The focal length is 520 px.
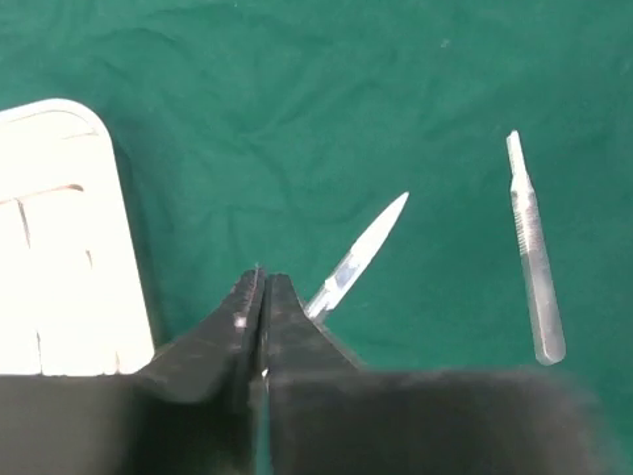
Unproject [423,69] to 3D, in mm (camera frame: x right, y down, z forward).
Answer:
(59, -93, 286)

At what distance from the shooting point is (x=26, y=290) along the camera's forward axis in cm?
28.7

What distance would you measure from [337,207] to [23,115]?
0.17 m

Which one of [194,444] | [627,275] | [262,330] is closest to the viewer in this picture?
[194,444]

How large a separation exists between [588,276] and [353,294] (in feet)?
0.41

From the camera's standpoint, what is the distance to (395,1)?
28.6 centimetres

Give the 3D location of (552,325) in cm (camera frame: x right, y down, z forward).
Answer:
(12.5, 4.7, 28.1)

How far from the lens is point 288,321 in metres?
0.10

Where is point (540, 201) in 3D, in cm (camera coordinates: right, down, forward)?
(12.0, -1.9, 28.3)

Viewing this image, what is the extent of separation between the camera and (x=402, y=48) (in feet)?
0.94

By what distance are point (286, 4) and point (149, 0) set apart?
80 mm

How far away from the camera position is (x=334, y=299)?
0.28m

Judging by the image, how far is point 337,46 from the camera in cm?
28.6

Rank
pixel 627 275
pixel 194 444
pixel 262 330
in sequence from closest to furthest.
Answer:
pixel 194 444 → pixel 262 330 → pixel 627 275

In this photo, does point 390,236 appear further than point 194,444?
Yes

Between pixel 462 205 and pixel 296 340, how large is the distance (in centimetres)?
21.1

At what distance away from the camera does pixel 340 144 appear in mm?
285

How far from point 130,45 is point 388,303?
0.21 metres

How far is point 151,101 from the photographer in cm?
28.7

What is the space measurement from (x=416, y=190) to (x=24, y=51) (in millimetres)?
242

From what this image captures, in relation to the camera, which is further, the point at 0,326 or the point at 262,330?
the point at 0,326

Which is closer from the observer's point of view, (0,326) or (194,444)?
(194,444)

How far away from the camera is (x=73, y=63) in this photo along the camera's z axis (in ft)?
0.95
